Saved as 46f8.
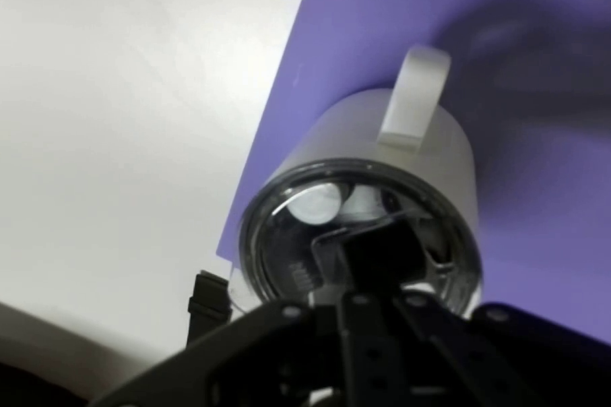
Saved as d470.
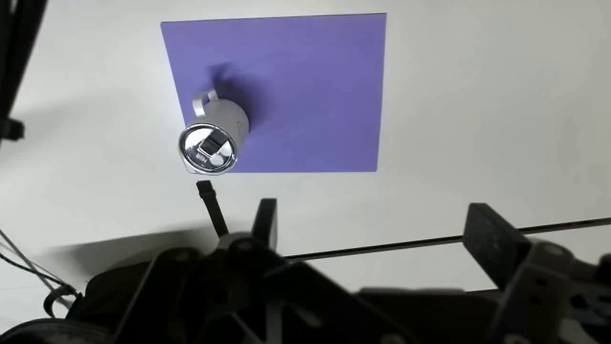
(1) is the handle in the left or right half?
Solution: Left
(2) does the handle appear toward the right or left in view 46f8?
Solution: Right
